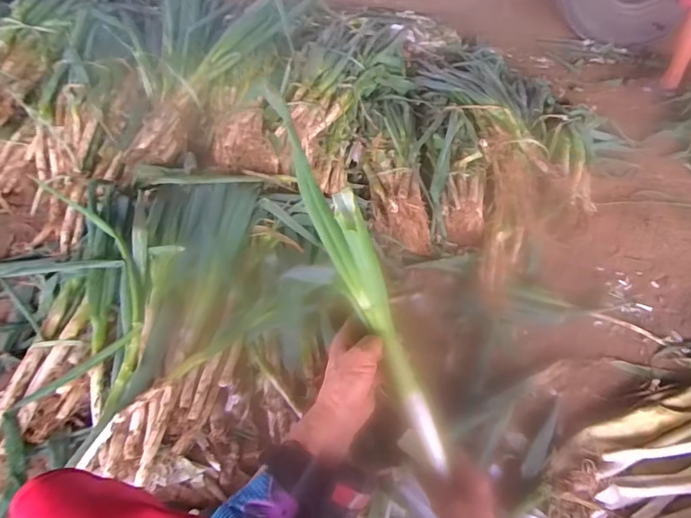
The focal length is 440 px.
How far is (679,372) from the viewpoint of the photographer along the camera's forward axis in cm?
105.6

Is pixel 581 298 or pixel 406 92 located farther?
pixel 406 92

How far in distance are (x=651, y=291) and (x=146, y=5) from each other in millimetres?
2702

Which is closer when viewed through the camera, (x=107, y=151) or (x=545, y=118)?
(x=107, y=151)

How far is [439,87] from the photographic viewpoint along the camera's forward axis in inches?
84.44

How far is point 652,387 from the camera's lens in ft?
3.385

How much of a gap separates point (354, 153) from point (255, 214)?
58.8cm

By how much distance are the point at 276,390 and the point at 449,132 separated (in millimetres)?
1195

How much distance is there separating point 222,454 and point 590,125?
6.437ft

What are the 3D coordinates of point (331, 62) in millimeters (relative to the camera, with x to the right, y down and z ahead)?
(-47, -768, 1740)

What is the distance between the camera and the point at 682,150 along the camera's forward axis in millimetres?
1953

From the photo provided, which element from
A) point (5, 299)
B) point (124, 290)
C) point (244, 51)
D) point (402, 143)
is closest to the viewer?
point (124, 290)

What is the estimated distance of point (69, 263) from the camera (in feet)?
3.895

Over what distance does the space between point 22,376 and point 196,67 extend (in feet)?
4.222

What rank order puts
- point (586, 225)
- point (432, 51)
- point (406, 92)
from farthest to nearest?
point (432, 51), point (406, 92), point (586, 225)

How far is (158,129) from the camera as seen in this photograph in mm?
1721

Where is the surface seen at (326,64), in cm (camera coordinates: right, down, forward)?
(-7.0, -76.5, 175.2)

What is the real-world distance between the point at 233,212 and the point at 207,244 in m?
0.131

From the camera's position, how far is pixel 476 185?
156.4 centimetres

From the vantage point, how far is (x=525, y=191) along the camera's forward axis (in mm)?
1599

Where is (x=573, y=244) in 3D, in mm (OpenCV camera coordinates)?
(781, -50, 1433)

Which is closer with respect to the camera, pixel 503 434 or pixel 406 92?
pixel 503 434

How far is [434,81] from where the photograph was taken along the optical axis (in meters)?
2.213
